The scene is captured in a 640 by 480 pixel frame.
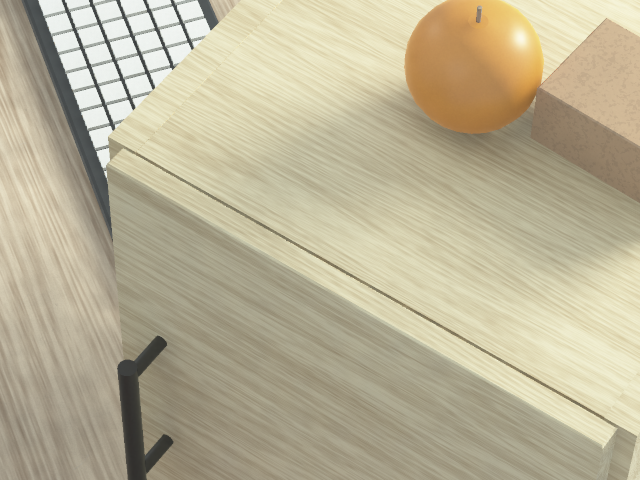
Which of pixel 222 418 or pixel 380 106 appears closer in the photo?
pixel 380 106

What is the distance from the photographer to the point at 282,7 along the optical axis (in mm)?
1273

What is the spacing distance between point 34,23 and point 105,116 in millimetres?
108

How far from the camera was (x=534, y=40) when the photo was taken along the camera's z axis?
1.190 meters

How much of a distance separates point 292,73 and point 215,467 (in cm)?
25.8

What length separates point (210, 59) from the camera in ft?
4.098

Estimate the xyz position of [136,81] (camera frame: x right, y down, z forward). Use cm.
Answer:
(-13.2, -11.4, 170.4)

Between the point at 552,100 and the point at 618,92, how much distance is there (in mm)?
33

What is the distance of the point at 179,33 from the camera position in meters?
1.733

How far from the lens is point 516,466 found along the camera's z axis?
45.97 inches

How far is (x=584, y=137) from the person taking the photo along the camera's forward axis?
3.902 ft

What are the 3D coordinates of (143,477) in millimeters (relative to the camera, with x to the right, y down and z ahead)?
(-102, 137, 1365)

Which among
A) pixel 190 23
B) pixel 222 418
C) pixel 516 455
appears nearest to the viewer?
pixel 516 455

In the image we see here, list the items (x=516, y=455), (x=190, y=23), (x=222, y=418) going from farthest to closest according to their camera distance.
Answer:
(x=190, y=23) > (x=222, y=418) > (x=516, y=455)

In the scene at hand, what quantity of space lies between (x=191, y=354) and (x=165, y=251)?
0.084 meters

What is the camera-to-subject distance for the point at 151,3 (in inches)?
68.91

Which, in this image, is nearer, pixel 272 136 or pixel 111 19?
pixel 272 136

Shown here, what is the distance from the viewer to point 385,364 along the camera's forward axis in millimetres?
1176

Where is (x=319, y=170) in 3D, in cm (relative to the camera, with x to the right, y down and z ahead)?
(0.0, -3.5, 120.6)

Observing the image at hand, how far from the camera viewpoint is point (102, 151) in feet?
5.463

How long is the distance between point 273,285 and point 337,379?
6.4cm

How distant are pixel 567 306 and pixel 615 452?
2.99 inches
